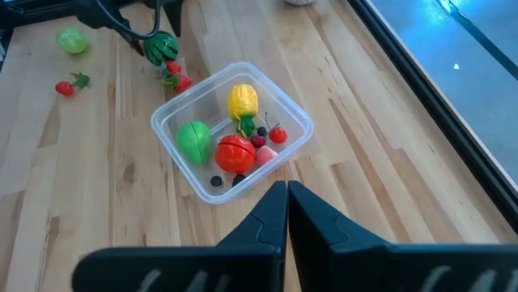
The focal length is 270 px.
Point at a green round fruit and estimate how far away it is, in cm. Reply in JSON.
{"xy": [193, 135], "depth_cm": 37.0}
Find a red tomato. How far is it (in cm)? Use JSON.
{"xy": [236, 150], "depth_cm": 35.0}
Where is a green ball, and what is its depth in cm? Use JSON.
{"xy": [70, 39], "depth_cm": 49.0}
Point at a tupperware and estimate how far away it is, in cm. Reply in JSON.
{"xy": [198, 105], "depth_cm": 44.2}
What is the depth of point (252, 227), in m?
0.068
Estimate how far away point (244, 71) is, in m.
0.471
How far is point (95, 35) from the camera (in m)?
0.540
